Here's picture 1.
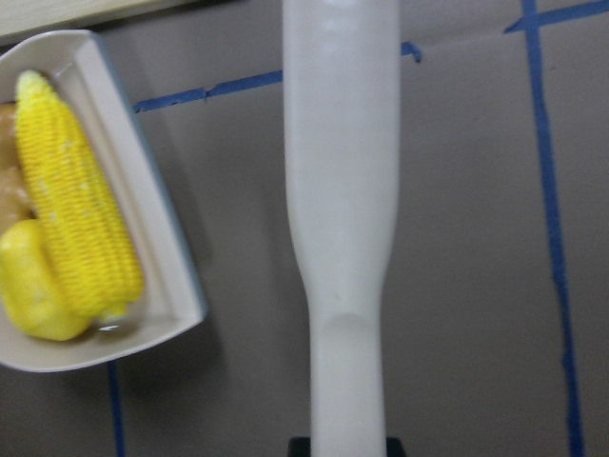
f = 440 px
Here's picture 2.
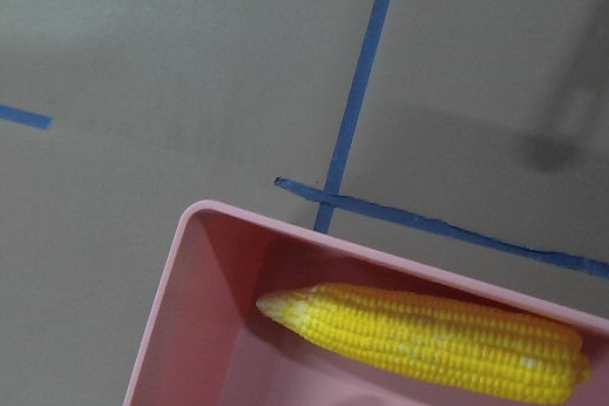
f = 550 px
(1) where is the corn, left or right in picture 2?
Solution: Right
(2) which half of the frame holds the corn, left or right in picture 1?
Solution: Left
